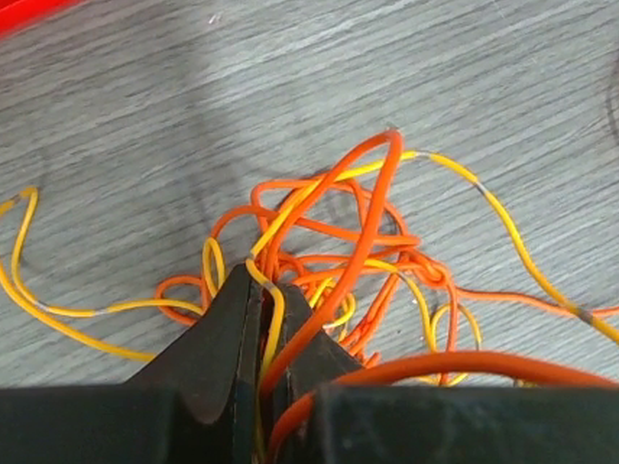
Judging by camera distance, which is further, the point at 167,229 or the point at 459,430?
the point at 167,229

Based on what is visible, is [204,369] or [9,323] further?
[9,323]

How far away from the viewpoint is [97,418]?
33 mm

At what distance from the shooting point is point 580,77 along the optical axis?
0.589 feet

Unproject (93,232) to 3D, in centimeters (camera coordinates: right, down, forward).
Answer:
(-5.5, 0.0, 15.6)

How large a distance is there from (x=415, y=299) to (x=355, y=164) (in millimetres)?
45

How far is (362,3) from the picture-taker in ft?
0.52

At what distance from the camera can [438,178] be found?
0.18 m

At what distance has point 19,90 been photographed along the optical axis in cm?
14.3

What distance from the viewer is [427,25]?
164mm

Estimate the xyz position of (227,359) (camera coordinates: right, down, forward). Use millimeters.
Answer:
(-12, 18, 91)

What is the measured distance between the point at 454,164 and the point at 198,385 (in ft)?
0.38

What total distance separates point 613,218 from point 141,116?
14.4 centimetres

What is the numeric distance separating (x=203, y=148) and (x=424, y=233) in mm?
67

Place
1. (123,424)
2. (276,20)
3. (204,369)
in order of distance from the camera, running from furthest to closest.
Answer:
(276,20) → (204,369) → (123,424)

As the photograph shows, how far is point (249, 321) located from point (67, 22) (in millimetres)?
86

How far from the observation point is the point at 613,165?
190 millimetres

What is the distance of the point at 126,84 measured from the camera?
0.15 metres

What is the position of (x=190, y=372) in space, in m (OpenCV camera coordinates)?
(-0.016, 0.019, 0.085)

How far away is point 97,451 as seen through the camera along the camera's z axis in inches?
1.26

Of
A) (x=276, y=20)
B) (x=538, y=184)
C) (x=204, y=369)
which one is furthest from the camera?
(x=538, y=184)

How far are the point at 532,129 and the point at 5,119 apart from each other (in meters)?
0.14

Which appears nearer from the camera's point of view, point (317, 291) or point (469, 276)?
point (317, 291)
